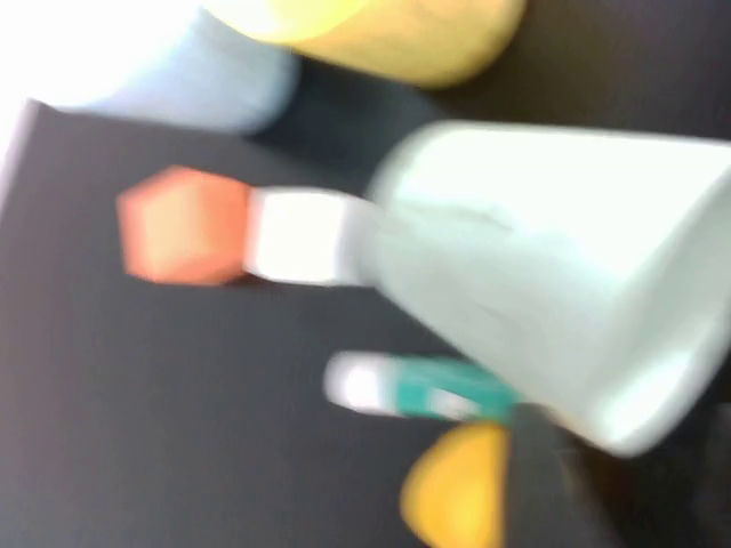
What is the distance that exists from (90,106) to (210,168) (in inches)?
3.31

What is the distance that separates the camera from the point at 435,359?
247 mm

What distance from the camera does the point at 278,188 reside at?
302mm

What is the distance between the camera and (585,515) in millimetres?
81

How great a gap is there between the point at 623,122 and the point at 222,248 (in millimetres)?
161

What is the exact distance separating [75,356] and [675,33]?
0.311 meters

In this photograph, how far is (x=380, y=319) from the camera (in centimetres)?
26.4

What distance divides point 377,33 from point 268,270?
0.104m

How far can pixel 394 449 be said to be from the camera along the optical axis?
253 mm

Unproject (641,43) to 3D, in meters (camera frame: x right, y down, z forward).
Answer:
(0.086, -0.075, 0.220)

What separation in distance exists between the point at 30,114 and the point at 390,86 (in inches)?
10.16

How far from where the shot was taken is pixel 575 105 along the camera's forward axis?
9.06 inches

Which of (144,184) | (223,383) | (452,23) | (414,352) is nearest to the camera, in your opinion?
(452,23)

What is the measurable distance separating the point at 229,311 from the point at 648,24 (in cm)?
19.8

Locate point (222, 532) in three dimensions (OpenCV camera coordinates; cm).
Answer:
(-6.1, 10.6, 29.3)

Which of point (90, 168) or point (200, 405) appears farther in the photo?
point (90, 168)

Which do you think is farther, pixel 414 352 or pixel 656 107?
pixel 414 352

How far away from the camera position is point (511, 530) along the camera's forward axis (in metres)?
0.080

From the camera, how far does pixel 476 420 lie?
0.224 metres

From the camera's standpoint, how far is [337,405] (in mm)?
270

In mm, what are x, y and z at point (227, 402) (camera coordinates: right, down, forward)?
(-61, 53, 302)

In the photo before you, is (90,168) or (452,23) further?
(90,168)

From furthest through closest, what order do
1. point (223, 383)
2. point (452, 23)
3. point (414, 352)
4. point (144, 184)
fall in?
1. point (144, 184)
2. point (223, 383)
3. point (414, 352)
4. point (452, 23)
